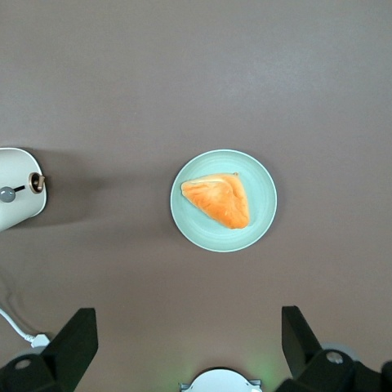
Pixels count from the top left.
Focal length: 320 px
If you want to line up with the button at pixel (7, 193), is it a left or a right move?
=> Left.
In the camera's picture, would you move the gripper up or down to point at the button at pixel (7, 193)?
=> Up.
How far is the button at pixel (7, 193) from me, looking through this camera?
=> 46.6 centimeters.
